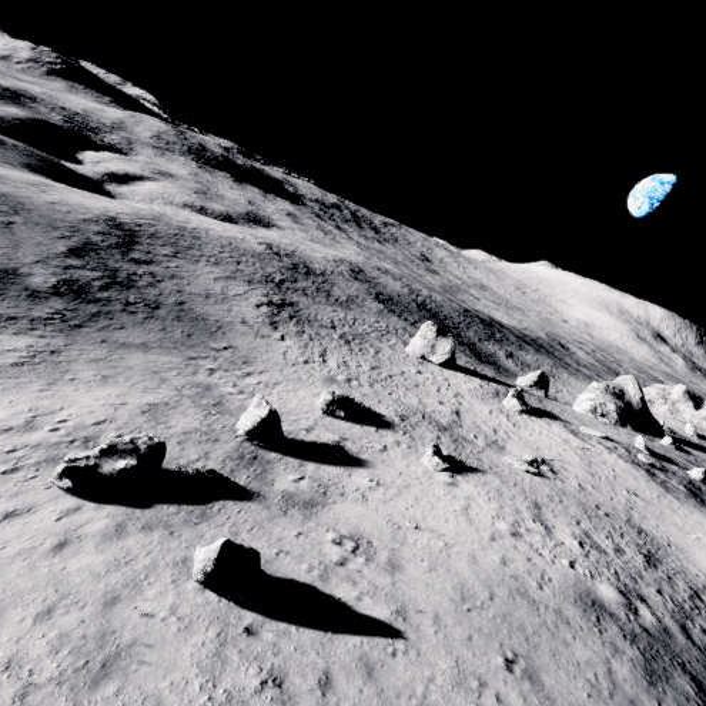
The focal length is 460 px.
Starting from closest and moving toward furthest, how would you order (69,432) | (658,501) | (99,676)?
(99,676) → (69,432) → (658,501)

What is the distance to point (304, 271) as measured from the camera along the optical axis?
7638 cm

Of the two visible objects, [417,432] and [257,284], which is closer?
[417,432]

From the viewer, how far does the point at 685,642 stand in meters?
15.4

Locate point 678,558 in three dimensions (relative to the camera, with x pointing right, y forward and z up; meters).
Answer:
(16.45, 22.79, -10.43)

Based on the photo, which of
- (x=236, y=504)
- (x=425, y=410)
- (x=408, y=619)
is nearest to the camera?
(x=408, y=619)

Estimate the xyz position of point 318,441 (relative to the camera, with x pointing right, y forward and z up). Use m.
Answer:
(-1.87, 24.84, -4.88)

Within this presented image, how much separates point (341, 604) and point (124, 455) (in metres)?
8.52

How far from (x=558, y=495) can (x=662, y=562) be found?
574cm

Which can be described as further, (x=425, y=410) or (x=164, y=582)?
(x=425, y=410)

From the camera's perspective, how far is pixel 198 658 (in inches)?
354

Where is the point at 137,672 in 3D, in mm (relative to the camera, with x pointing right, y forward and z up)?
(-4021, 8381, -5981)

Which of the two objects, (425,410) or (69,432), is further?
(425,410)

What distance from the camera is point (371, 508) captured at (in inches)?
722

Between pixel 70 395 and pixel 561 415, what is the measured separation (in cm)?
4694

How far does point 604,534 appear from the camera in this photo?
2251 centimetres

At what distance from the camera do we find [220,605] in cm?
1062

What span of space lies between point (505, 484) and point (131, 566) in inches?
808

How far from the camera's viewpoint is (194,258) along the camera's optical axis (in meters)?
56.9

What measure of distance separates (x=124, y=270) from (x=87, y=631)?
40819mm

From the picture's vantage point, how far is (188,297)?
148ft

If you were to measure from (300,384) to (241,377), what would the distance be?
15.5ft

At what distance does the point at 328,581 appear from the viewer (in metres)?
12.6
